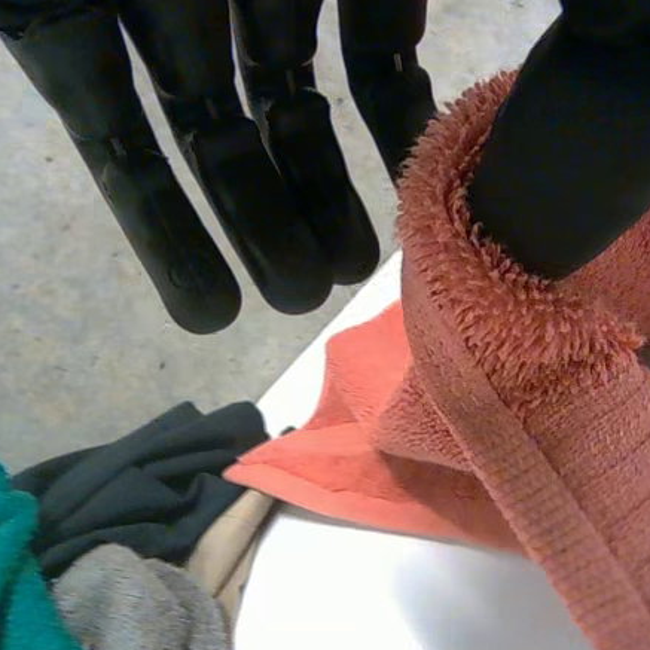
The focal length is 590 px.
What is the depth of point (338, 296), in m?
0.66
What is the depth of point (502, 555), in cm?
20.1
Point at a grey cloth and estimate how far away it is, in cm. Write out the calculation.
Pixel: (136, 610)
Edges: (58, 605), (217, 605)
Size in pixels = 217 - 58 = 159 px
Real size ≈ 7.5 cm
Depth = focal length * real size / size in pixels = 590 * 7.5 / 159 = 27.8 cm
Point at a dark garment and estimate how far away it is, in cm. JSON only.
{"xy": [145, 491], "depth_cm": 34.8}
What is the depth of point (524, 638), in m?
0.17
